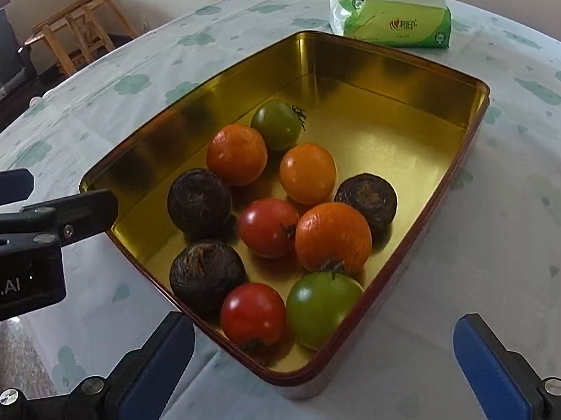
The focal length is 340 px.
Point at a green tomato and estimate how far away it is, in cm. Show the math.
Pixel: (322, 298)
Opposite edges: (293, 335), (340, 274)
Size in the image = √((340 − 293)² + (335 − 274)²) = 77 px
Real size ≈ 3.3 cm
Depth = focal length × real size / size in the image = 340 × 3.3 / 77 = 14.6 cm
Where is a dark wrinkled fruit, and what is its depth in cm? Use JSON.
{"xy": [198, 202], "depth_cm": 18.3}
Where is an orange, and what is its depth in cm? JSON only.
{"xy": [237, 150], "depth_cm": 19.7}
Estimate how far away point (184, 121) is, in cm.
21.9
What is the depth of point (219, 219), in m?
0.187
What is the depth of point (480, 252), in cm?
18.5
